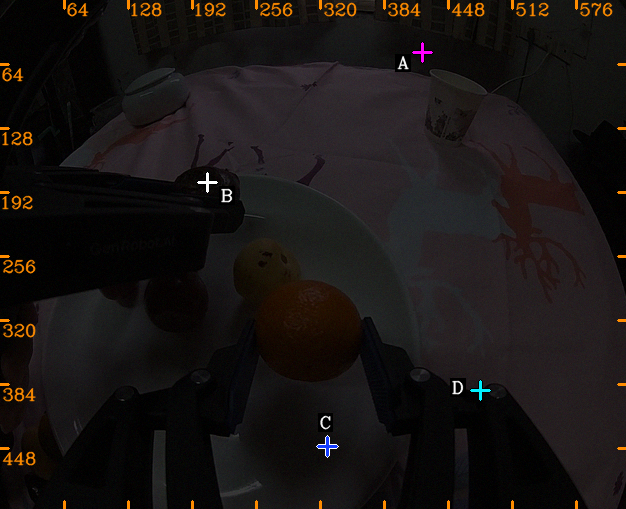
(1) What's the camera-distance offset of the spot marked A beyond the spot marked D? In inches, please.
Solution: 22
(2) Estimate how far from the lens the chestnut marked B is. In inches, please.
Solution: 5
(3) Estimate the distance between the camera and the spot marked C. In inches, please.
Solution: 4
